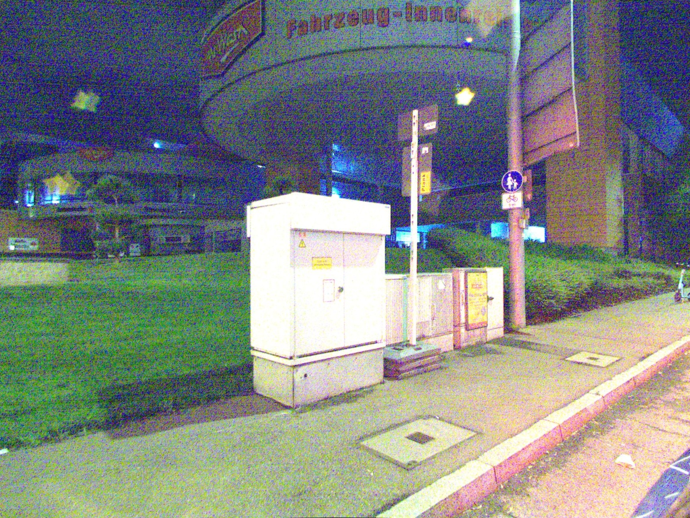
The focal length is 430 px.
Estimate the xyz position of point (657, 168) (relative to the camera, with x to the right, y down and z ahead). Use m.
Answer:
(28.63, -8.01, 39.52)

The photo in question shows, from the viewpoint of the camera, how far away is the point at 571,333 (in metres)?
7.73

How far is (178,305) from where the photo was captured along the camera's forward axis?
675 cm

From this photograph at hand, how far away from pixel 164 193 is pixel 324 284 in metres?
60.9

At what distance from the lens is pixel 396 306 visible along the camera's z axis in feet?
18.0

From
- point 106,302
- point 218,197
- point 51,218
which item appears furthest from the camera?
point 51,218

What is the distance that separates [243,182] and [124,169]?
13.3 meters

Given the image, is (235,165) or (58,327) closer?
(58,327)

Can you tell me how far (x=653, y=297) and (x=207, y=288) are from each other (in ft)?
48.2

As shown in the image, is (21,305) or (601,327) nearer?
(21,305)

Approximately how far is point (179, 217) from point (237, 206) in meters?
10.5

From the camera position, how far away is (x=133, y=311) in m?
6.07

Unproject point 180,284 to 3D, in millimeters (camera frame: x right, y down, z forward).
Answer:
(-3208, 480, 8302)

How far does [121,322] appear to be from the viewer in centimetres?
561

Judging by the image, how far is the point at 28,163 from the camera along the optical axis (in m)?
49.9

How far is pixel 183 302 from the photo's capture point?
22.7 feet

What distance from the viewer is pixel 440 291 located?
614cm

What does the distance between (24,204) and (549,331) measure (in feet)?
201

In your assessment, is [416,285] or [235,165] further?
[235,165]

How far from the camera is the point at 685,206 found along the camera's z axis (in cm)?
3095

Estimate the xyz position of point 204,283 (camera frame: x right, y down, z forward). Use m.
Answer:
(-2.91, 0.48, 8.83)

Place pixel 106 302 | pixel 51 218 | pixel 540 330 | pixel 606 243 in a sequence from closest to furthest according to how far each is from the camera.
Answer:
pixel 106 302
pixel 540 330
pixel 606 243
pixel 51 218

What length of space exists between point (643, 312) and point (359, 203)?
9.73 m
